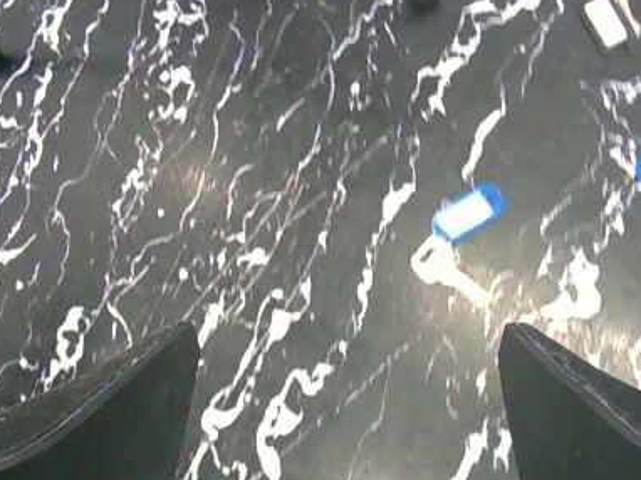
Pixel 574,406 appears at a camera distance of ninety-nine millimetres.
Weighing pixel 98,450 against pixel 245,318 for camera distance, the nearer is pixel 98,450.
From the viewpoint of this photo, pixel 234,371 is four hundred thirty-six millimetres away.
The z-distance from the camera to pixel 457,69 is four hundred twenty-eight millimetres.
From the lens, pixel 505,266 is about three hundred ninety-five millimetres away.
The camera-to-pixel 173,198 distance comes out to four hundred seventy-four millimetres.
